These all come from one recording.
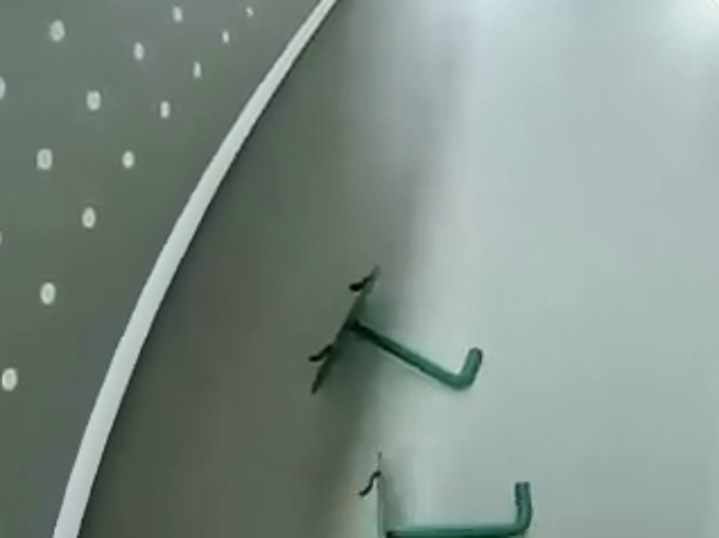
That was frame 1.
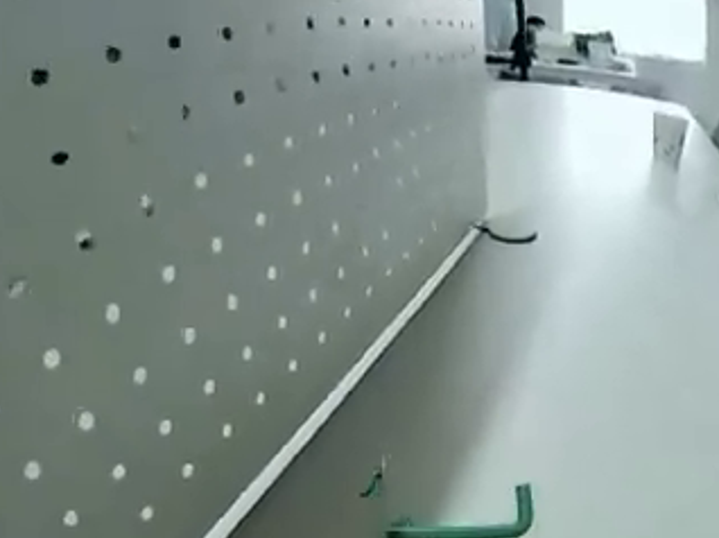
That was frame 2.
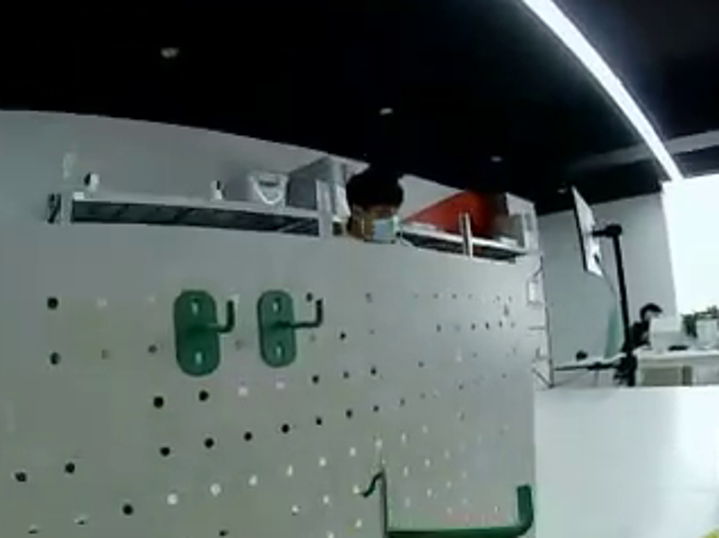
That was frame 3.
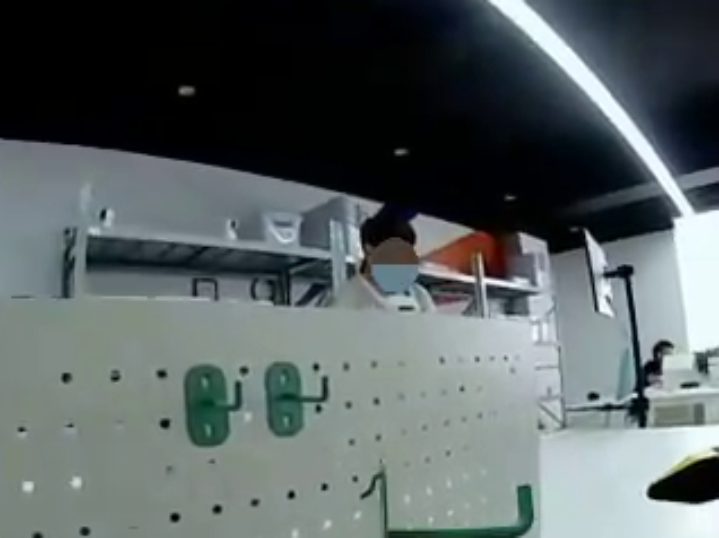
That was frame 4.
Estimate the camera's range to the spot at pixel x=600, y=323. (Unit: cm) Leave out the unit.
495.5
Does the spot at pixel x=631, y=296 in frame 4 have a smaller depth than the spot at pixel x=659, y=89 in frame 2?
Yes.
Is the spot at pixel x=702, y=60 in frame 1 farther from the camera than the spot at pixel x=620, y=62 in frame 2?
No.
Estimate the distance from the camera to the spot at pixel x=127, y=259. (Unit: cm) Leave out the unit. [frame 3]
22.1
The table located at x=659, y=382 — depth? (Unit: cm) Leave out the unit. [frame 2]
25.6
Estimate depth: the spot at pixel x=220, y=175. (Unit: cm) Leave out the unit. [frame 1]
19.7
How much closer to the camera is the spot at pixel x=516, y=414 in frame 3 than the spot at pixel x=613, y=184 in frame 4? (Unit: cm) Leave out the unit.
404.8
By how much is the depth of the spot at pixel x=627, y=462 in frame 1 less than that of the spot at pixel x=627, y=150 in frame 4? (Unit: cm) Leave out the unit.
374.4
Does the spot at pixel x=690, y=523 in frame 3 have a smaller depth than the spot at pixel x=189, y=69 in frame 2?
No.
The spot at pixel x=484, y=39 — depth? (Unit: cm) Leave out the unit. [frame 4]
249.9
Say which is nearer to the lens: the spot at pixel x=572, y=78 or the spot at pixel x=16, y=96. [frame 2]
spot at pixel x=16, y=96
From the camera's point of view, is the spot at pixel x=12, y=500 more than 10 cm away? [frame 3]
Yes.
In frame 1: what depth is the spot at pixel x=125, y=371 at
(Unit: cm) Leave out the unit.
14.8
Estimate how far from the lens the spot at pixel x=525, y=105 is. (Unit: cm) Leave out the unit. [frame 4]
314.9
